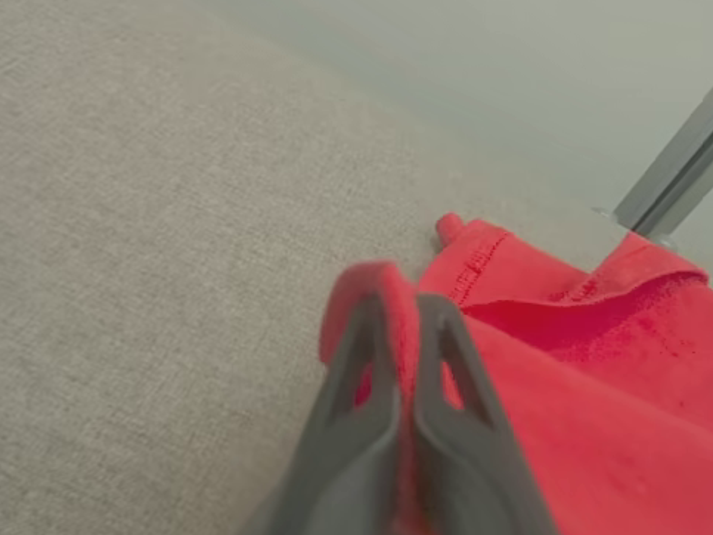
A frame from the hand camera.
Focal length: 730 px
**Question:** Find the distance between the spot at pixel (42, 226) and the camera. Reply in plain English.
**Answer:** Roughly 0.215 m from the viewpoint.

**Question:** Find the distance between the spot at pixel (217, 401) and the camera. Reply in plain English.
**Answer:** Roughly 0.197 m from the viewpoint.

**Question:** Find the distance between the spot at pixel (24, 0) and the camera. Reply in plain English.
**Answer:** Roughly 0.308 m from the viewpoint.

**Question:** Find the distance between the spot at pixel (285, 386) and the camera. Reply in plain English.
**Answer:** Roughly 0.208 m from the viewpoint.

